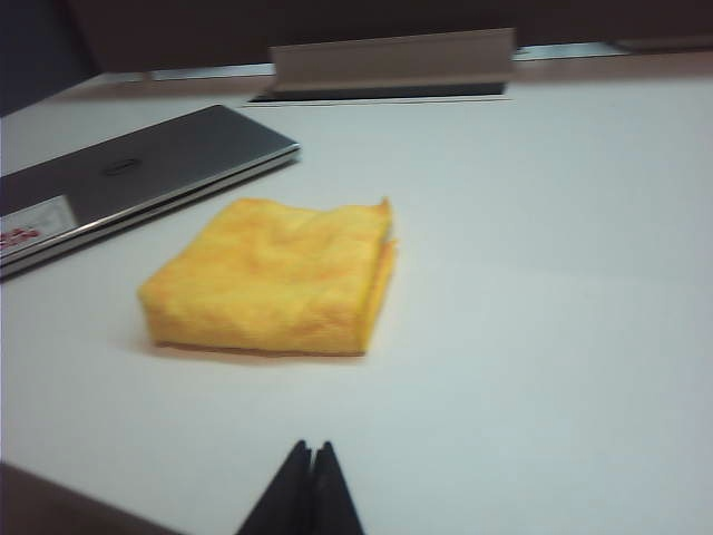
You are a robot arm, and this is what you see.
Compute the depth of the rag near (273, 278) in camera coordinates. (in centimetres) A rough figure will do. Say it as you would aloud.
thirty-five centimetres
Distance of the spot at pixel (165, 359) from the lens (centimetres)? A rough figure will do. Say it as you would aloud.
thirty-two centimetres
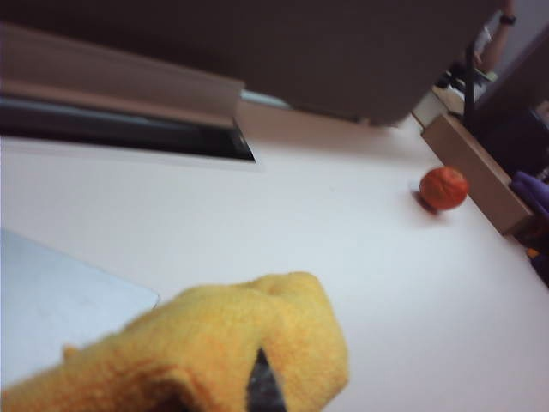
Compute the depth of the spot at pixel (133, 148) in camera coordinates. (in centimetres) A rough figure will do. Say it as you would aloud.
forty-five centimetres
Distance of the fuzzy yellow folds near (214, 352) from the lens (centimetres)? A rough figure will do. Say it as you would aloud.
nine centimetres
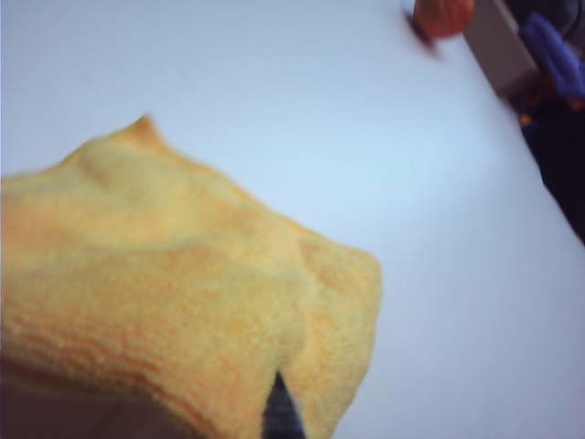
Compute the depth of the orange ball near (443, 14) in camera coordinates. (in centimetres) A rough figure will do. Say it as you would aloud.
fifty-six centimetres
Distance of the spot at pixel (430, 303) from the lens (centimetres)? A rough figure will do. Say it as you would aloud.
thirty-two centimetres
